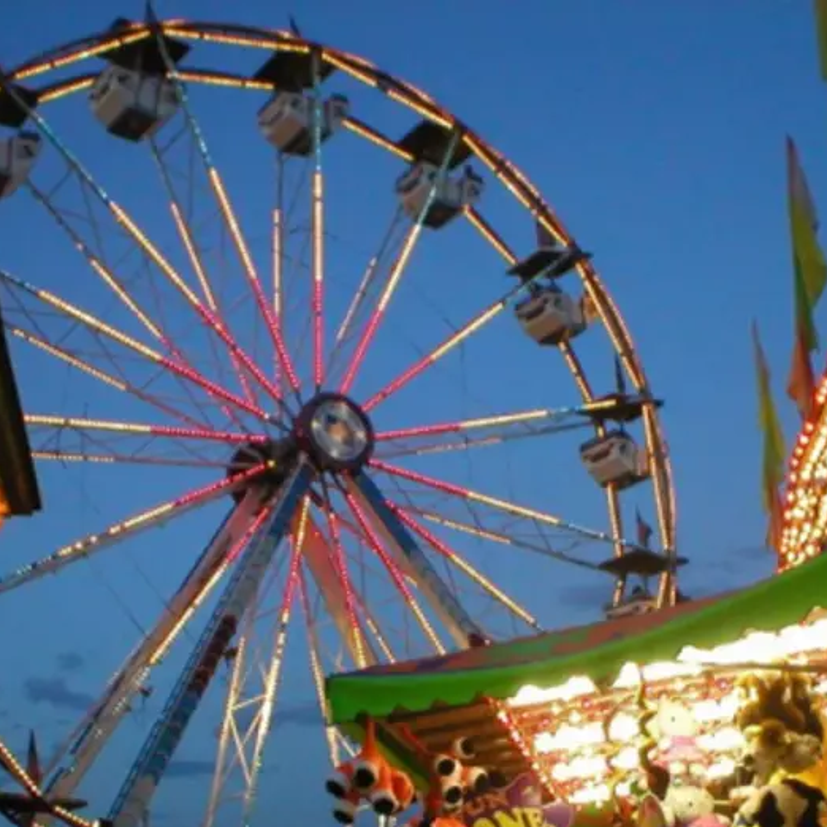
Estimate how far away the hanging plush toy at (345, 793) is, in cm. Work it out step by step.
Endpoints: (337, 766), (353, 823)
Actual span ≈ 36.6 cm
Span in the image = √((353 - 337)² + (823 - 766)²) = 59 px
Focal length ≈ 1550 px
Distance = focal length · actual span / span in the image = 1550 · 36.6 / 59 = 961.5 cm
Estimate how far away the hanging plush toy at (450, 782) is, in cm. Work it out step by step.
Endpoints: (448, 755), (451, 810)
Actual span ≈ 34.3 cm
Span in the image = √((451 - 448)² + (810 - 755)²) = 55 px
Distance = focal length · actual span / span in the image = 1550 · 34.3 / 55 = 966.6 cm
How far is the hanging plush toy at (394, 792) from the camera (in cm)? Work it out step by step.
Endpoints: (389, 764), (389, 816)
Actual span ≈ 30.8 cm
Span in the image = 816 - 764 = 52 px
Distance = focal length · actual span / span in the image = 1550 · 30.8 / 52 = 918.1 cm
